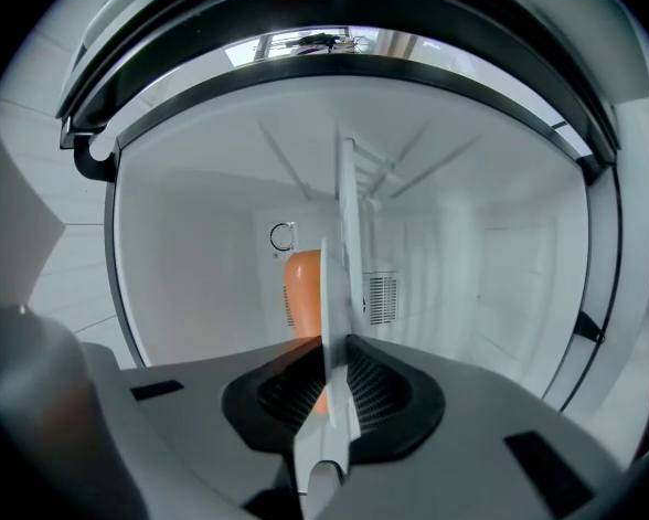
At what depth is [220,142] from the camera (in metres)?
0.083

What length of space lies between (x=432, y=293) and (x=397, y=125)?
11.41 inches

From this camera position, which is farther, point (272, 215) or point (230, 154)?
point (272, 215)

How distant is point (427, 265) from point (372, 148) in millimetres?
241

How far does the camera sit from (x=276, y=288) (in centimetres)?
28.0

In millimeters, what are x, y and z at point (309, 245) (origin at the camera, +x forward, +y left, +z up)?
(267, 24, 23)

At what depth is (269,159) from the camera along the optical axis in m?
0.113

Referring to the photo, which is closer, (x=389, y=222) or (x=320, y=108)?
(x=320, y=108)

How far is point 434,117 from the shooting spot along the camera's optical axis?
2.51 inches

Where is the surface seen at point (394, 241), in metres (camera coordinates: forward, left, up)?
(0.265, -0.118, 0.032)

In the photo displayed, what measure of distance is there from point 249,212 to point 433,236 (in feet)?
1.032

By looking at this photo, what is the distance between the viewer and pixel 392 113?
0.067 metres

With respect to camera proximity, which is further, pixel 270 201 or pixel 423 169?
pixel 270 201

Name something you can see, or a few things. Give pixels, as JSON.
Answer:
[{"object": "plate", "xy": [343, 227]}]

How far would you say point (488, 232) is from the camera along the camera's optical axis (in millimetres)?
203

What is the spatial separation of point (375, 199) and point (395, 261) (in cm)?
11.0

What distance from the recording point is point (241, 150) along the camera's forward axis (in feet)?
0.314

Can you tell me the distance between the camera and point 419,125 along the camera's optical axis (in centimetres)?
7.3
